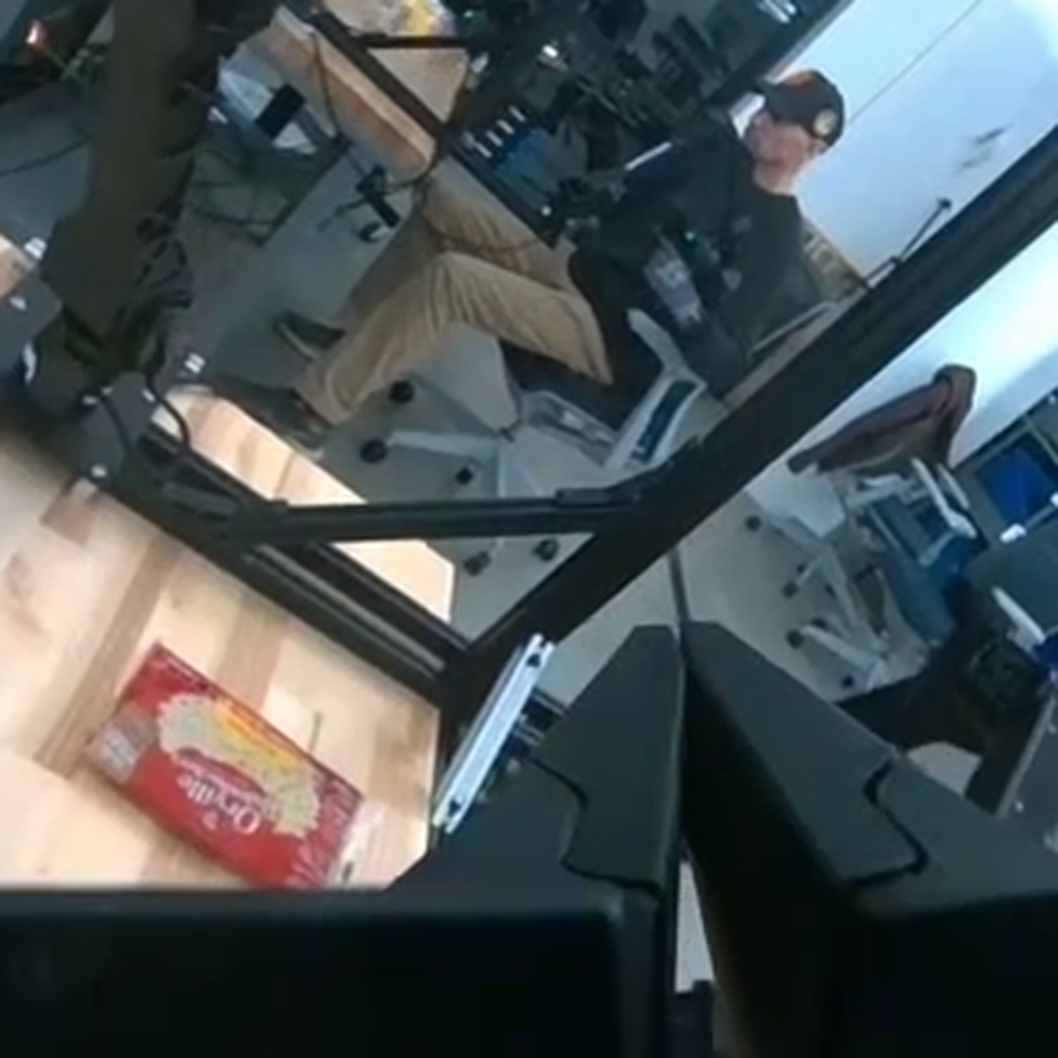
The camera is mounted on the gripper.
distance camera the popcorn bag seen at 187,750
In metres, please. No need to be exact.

0.60 metres

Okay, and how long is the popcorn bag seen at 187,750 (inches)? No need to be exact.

6 inches

